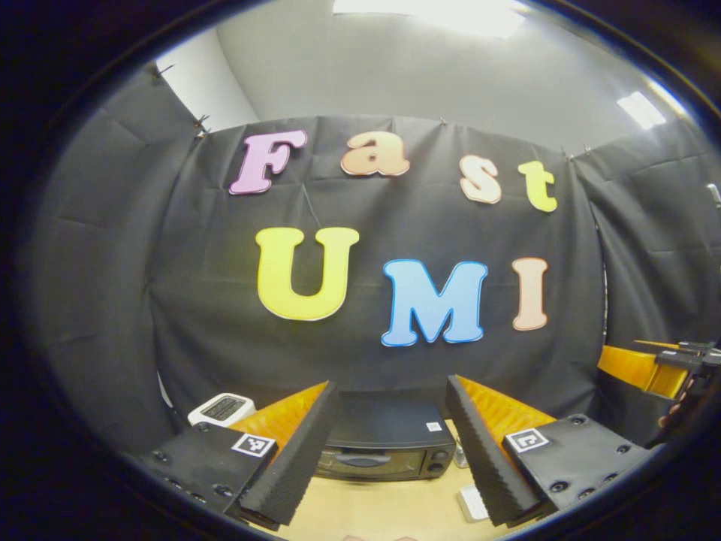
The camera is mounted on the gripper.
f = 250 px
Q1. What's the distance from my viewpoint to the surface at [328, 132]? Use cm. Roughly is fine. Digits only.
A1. 85

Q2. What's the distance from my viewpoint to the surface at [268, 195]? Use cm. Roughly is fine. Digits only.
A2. 82

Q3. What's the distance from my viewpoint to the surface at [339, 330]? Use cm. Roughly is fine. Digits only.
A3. 76

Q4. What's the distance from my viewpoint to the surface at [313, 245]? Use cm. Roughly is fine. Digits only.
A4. 80

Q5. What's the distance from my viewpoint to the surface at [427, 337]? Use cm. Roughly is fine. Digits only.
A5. 77

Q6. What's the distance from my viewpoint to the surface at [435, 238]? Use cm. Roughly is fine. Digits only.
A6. 81

